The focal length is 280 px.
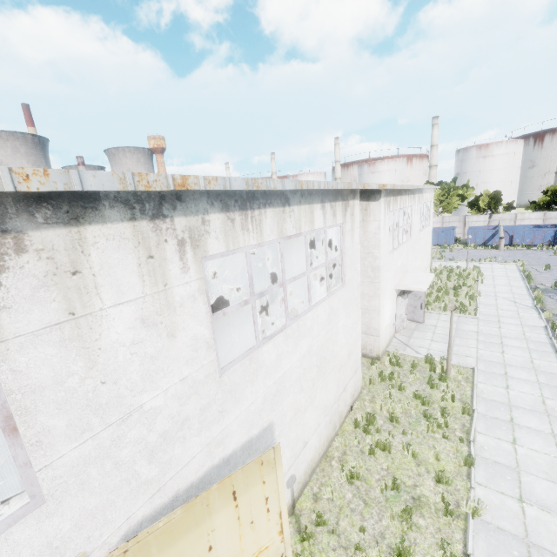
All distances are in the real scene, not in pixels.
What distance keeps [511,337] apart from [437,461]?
398 inches

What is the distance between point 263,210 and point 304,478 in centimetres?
726

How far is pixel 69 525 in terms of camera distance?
9.95 ft

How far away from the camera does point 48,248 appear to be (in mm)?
2705

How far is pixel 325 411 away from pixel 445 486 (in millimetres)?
3488

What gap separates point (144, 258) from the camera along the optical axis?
350 centimetres

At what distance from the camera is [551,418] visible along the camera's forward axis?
9.35 meters

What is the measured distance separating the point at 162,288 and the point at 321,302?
197 inches

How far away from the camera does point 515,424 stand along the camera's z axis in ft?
30.3

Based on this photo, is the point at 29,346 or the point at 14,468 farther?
the point at 14,468

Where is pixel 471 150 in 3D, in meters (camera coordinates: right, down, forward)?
(44.86, -29.67, 64.81)

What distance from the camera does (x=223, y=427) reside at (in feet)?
16.0

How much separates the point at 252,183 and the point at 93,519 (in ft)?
15.8

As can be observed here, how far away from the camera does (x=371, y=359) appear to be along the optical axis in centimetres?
1370

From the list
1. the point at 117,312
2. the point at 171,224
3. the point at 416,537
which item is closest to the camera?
the point at 117,312

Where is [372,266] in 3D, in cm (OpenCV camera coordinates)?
(423, -53, 1248)

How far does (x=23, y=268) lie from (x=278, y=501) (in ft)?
16.4

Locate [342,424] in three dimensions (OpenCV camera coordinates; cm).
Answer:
(226, 514, 983)

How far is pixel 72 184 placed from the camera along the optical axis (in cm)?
249

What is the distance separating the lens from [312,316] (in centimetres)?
736

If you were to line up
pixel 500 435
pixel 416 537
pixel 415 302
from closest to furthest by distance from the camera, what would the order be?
pixel 416 537, pixel 500 435, pixel 415 302

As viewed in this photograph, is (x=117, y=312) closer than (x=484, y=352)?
Yes

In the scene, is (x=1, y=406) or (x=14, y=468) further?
(x=14, y=468)
